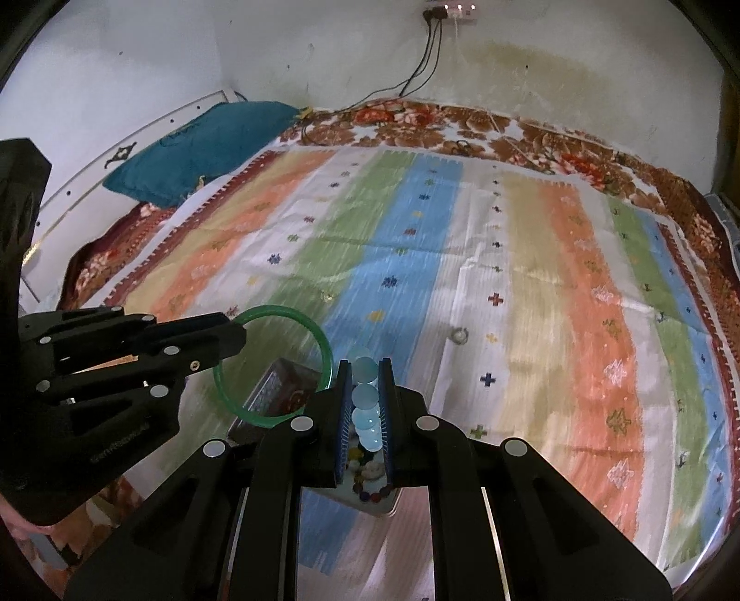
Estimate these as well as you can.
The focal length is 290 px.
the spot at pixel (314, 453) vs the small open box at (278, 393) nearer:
spot at pixel (314, 453)
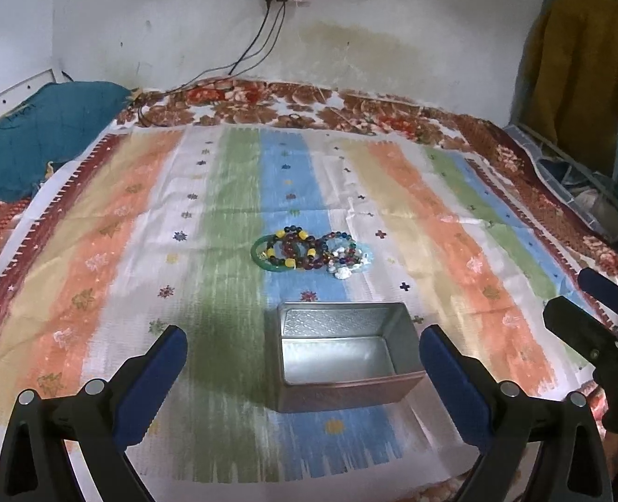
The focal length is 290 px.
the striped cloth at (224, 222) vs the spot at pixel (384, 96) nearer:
striped cloth at (224, 222)
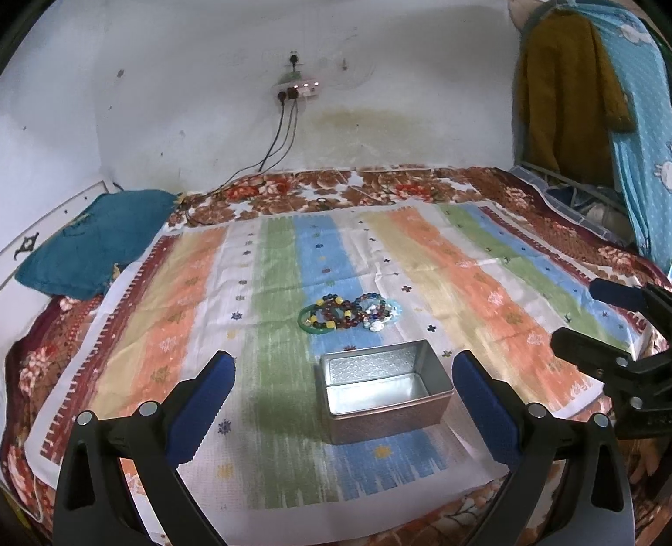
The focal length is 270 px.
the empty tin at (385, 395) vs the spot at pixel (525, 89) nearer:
empty tin at (385, 395)
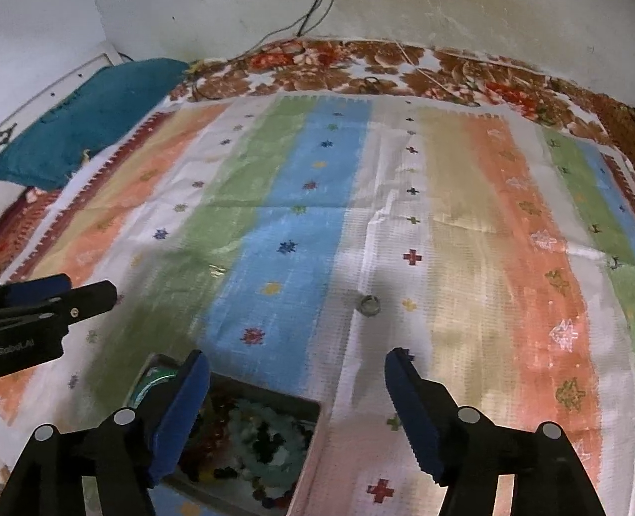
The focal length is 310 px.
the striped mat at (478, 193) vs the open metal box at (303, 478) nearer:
open metal box
